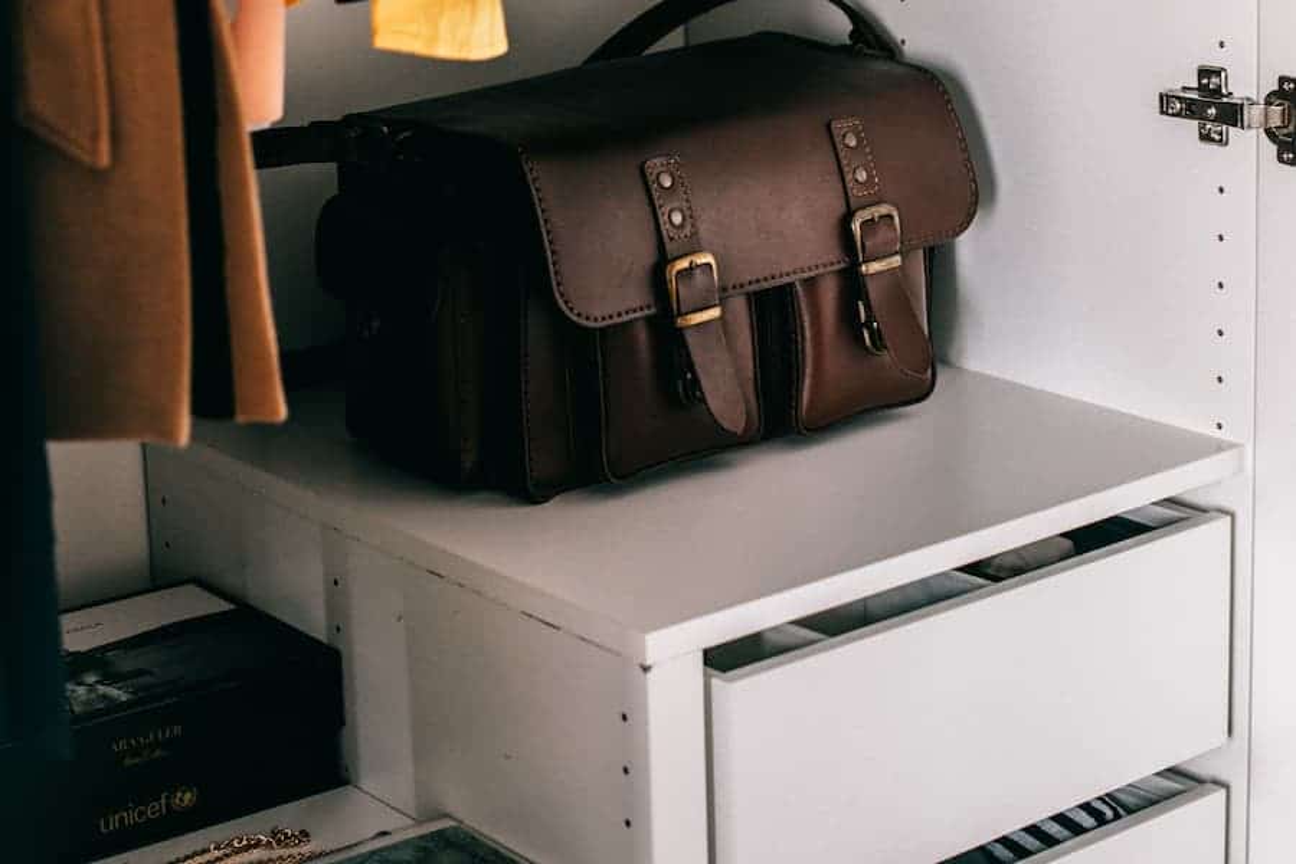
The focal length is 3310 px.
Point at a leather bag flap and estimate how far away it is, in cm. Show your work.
Pixel: (725, 154)
Edge pixels: (370, 115), (966, 154)
Apparent size = √((966 − 370)² + (154 − 115)²) = 597 px
Real size ≈ 38.0 cm
Depth = focal length × real size ÷ apparent size = 3310 × 38.0 ÷ 597 = 210.7 cm
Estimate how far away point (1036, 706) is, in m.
2.090
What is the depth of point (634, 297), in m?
2.034
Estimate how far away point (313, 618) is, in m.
2.187
